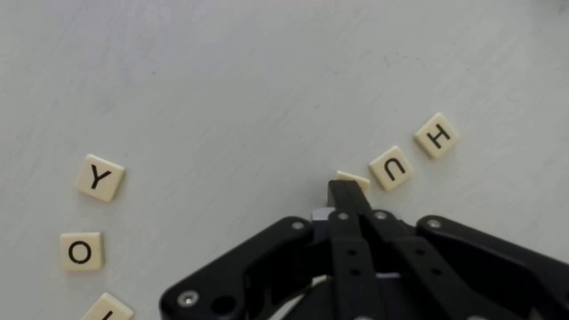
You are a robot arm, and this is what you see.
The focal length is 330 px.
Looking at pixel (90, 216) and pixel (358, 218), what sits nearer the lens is pixel (358, 218).
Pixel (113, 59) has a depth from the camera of 6 inches.
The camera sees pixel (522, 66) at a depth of 7 inches.
